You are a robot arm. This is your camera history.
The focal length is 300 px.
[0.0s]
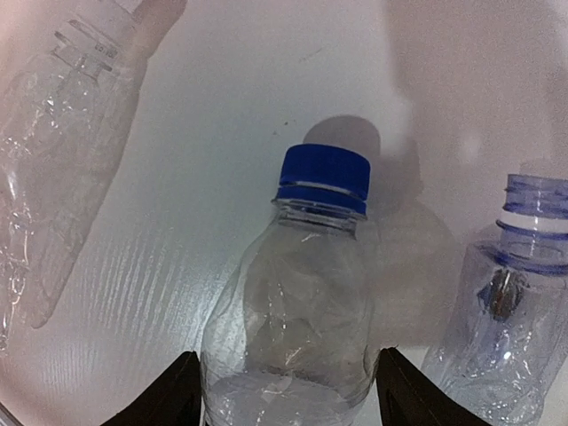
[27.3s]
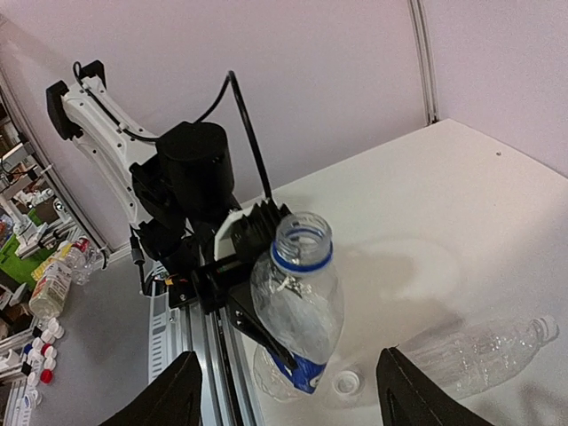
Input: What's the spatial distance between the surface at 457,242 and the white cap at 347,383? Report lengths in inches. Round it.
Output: 11
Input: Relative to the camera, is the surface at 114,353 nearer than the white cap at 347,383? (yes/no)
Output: No.
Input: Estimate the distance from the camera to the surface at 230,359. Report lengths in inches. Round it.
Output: 16
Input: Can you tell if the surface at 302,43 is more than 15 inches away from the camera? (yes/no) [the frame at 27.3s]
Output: Yes.
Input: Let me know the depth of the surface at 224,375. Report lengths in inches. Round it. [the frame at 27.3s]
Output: 15
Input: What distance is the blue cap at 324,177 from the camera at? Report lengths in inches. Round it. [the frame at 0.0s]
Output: 4
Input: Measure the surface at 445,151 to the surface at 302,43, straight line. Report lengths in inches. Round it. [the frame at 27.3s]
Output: 17
